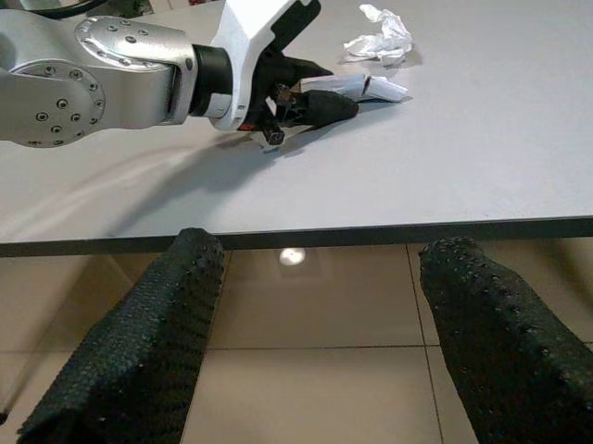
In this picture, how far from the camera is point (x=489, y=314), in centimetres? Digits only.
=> 6.9
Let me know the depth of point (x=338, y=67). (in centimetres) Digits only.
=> 37.0
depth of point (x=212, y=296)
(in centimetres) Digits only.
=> 9.2
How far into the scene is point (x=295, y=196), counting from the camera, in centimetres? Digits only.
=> 23.8
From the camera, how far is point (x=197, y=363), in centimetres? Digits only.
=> 8.0
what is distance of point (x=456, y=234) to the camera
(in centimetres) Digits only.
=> 20.3
